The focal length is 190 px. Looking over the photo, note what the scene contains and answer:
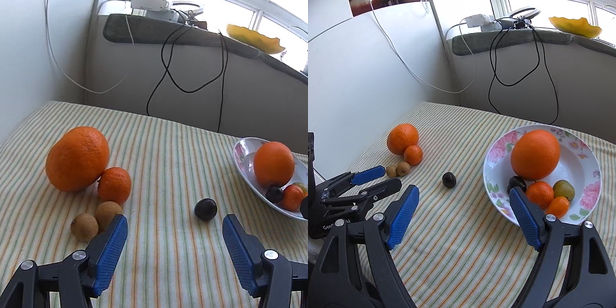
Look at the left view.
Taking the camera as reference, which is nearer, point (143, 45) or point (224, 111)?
point (143, 45)

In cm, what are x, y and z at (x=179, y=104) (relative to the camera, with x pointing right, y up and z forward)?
(7.0, 14.3, 52.5)

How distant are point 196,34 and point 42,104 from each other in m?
0.392

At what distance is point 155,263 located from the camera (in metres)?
0.145

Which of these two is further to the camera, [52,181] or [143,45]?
[143,45]

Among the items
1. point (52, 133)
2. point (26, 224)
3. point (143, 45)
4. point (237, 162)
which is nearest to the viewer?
point (26, 224)

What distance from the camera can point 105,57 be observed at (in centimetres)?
45.9

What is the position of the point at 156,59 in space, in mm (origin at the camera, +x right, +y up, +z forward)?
(1, 247, 452)

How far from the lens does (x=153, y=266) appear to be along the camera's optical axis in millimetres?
143

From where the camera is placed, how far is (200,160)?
0.891ft

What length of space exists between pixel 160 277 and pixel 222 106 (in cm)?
49.2

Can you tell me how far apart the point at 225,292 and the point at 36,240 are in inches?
7.05

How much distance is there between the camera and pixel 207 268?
14.6 centimetres

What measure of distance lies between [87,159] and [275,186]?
223 millimetres

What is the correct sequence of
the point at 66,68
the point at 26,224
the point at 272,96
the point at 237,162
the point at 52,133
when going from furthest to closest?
the point at 272,96 → the point at 66,68 → the point at 52,133 → the point at 237,162 → the point at 26,224

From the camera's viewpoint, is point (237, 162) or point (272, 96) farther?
point (272, 96)

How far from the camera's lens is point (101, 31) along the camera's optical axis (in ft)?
1.370

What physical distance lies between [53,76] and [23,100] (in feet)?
0.339

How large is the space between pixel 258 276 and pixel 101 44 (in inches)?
21.62

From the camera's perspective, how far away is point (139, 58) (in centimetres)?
45.5

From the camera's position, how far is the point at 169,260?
0.149 metres

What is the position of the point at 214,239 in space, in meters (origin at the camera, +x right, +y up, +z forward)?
(0.061, -0.087, 0.174)

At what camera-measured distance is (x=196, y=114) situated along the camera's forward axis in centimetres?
54.0
